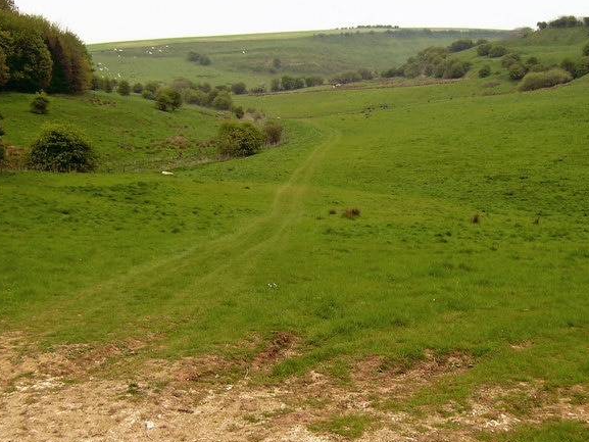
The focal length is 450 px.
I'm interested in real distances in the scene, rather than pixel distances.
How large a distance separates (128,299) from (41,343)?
4.39m

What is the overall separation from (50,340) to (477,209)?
33.9 meters

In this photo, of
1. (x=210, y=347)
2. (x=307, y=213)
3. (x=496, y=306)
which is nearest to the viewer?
(x=210, y=347)

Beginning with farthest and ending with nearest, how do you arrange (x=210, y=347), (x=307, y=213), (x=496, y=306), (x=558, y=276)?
(x=307, y=213) > (x=558, y=276) > (x=496, y=306) > (x=210, y=347)

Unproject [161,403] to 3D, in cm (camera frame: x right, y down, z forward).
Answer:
(-314, 433, 1081)

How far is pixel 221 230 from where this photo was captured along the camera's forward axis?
97.5ft

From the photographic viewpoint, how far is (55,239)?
24.2 meters

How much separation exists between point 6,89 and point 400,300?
79.3 m

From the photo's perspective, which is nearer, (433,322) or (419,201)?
(433,322)

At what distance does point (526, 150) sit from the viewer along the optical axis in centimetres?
5359

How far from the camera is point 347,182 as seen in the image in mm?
50715

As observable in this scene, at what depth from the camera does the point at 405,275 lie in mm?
20616

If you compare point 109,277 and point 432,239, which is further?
point 432,239

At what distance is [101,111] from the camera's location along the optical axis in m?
78.5

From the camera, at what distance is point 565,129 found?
59763 mm

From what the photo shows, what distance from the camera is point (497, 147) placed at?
2243 inches

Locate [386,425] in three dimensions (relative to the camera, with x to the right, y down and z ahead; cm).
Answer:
(200, 444, 991)

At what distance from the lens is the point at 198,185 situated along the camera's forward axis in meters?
42.9

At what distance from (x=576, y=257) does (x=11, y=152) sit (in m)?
56.6

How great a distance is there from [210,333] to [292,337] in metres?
2.69

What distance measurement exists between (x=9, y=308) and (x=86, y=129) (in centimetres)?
5928

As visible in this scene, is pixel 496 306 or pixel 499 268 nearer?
pixel 496 306

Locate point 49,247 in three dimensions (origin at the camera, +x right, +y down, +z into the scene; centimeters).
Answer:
(-1222, 132, 2274)
